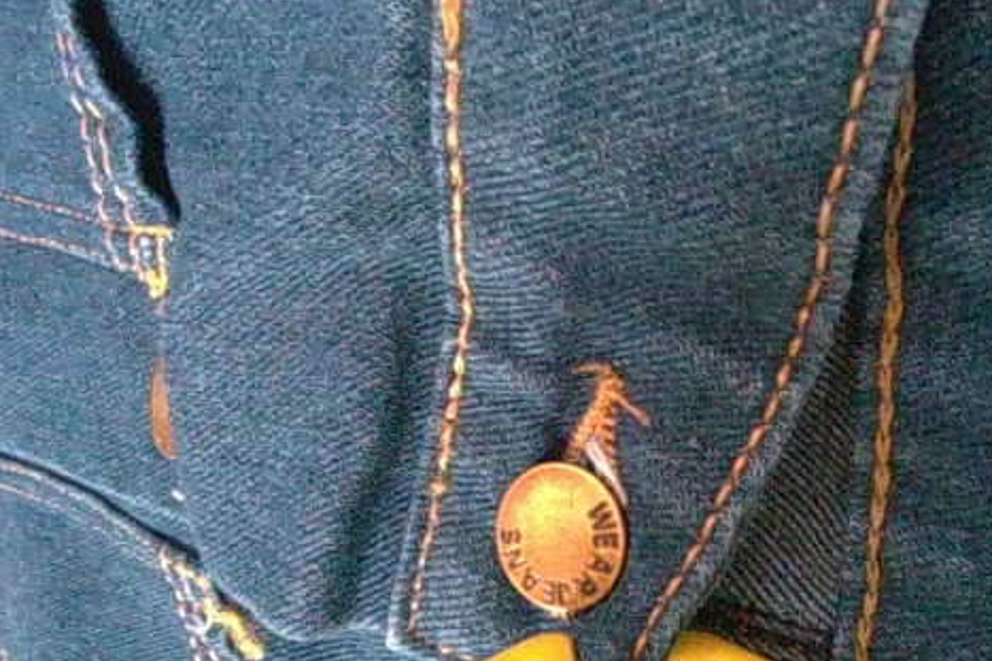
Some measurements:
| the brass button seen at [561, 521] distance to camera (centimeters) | 9.7 |
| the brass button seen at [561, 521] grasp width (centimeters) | 1.6 |
